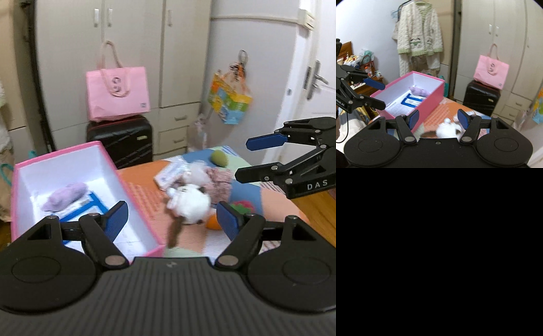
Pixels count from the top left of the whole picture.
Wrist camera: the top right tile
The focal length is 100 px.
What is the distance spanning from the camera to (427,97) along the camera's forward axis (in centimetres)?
35.0

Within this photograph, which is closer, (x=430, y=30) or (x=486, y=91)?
(x=486, y=91)

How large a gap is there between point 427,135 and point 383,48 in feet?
4.777

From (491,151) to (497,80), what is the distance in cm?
91.6

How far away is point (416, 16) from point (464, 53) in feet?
2.160

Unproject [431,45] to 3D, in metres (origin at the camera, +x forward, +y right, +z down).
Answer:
(1.079, -0.079, -0.531)

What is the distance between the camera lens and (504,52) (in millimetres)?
735

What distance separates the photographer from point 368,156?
0.032 metres

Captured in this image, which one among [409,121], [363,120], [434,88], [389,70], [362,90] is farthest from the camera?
[389,70]

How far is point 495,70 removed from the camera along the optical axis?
0.786 meters

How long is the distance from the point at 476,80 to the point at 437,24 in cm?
78.7

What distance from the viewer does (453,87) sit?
4.503 ft

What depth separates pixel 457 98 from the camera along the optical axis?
132.6 centimetres

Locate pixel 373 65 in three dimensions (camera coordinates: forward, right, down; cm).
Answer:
(111.6, -90.7, -34.9)

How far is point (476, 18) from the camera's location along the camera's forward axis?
0.722 m

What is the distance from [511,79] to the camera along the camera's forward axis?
2.651 ft

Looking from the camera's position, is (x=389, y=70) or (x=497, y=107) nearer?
(x=497, y=107)
